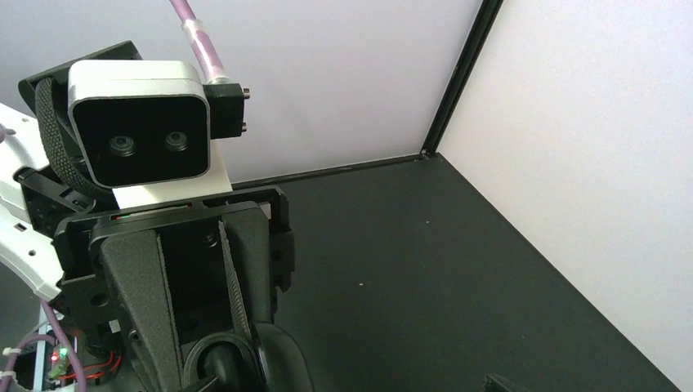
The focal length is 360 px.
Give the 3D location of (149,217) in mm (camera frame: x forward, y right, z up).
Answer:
(150, -82, -9)

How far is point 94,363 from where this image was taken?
0.417 m

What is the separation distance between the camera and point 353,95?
751 millimetres

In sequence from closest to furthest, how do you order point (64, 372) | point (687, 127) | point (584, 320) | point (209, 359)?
1. point (209, 359)
2. point (64, 372)
3. point (687, 127)
4. point (584, 320)

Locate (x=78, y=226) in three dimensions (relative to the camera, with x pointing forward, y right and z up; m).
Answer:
(0.146, -0.110, -0.012)

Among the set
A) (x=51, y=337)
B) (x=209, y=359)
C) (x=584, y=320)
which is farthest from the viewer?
(x=584, y=320)

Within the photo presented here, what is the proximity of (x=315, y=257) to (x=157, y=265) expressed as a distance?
48.7 centimetres

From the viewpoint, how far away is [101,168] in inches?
5.03

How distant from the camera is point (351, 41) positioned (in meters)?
0.666

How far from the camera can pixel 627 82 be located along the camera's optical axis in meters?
0.563

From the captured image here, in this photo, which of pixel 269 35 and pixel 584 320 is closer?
pixel 269 35

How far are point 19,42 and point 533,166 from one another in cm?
87.1

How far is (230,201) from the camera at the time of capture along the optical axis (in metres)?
0.175

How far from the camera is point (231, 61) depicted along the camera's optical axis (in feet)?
1.932

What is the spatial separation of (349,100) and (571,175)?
0.460 m

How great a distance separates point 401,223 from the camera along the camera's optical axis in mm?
719

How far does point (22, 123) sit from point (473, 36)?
0.801 metres

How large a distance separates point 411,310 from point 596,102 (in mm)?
480

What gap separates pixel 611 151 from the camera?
0.599 m

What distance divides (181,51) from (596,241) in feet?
2.585

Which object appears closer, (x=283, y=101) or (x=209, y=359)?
(x=209, y=359)

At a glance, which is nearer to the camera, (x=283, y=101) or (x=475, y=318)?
(x=475, y=318)

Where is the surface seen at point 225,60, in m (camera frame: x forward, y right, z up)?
(0.583, -0.193, 0.227)
